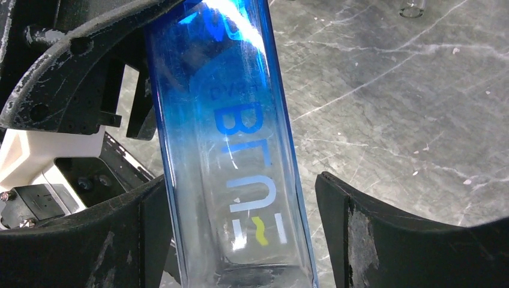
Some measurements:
(1) Checking: how far is the blue bottle from my camera right now?
Solution: 113 millimetres
